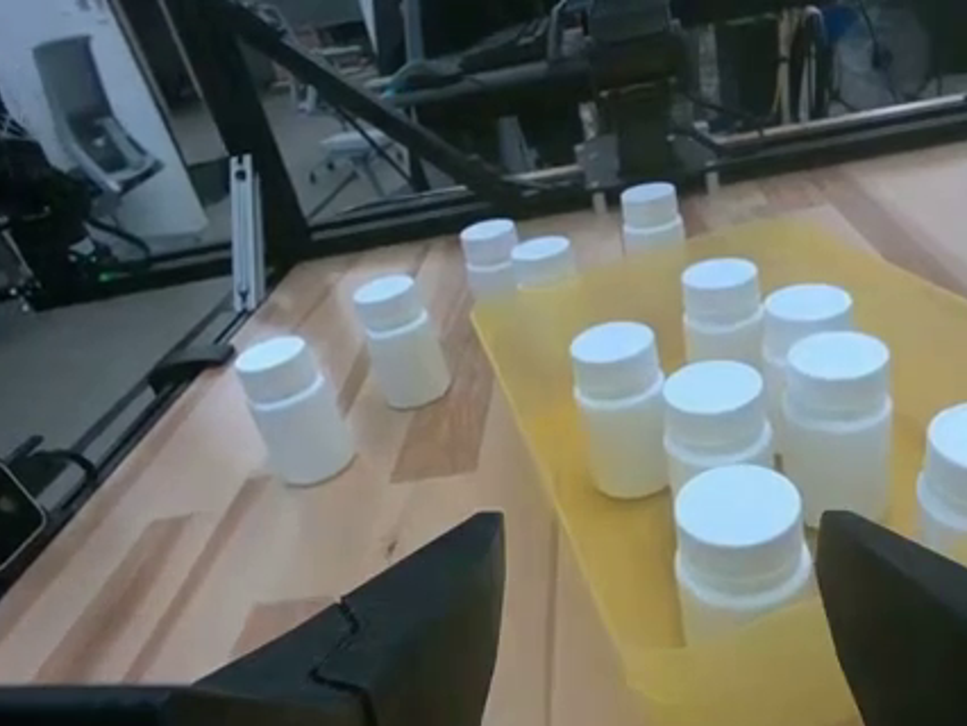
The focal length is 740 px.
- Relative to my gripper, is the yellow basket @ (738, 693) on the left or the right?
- Right
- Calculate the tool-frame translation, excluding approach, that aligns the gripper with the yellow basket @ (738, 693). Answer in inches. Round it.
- 1 inch to the right; 3 inches down
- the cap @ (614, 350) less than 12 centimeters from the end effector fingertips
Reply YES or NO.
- NO
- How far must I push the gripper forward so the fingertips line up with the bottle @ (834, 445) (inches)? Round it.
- 6 inches
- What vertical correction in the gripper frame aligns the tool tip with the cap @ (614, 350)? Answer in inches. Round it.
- 1 inch down
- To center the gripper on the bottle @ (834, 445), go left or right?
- Right
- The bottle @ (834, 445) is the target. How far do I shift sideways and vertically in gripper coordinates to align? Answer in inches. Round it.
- 3 inches right, 2 inches down
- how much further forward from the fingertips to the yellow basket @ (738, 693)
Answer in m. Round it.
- 0.06 meters
